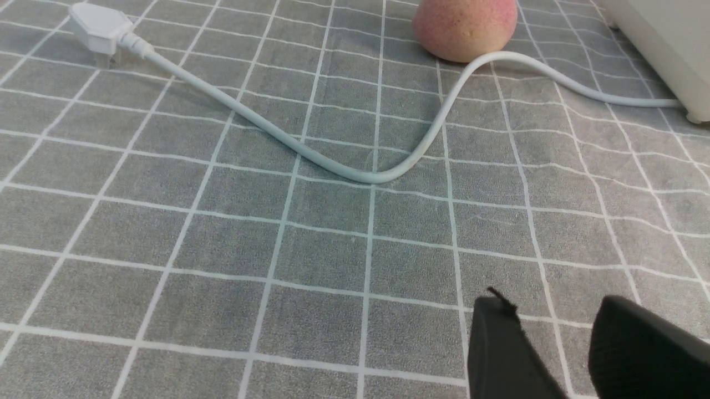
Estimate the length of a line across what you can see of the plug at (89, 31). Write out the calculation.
Actual span ≈ 3.2 cm
Edge pixels: (69, 23), (119, 43)
Apparent span = √((119 − 69)² + (43 − 23)²) = 54 px
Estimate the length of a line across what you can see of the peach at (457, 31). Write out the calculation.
Actual span ≈ 7.6 cm
Edge pixels: (414, 31), (513, 31)
Apparent span = 513 − 414 = 99 px
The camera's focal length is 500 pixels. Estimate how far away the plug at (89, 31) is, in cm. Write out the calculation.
Depth = focal length × actual span / apparent span = 500 × 3.2 / 54 = 29.6 cm
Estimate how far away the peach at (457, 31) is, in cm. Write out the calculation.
Depth = focal length × actual span / apparent span = 500 × 7.6 / 99 = 38.4 cm
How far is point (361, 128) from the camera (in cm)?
31.7
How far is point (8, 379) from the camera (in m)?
0.171
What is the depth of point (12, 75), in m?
0.277
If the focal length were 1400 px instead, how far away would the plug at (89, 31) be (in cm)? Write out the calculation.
Depth = focal length × actual span / apparent span = 1400 × 3.2 / 54 = 83.0 cm
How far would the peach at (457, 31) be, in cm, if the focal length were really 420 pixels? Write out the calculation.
Depth = focal length × actual span / apparent span = 420 × 7.6 / 99 = 32.2 cm
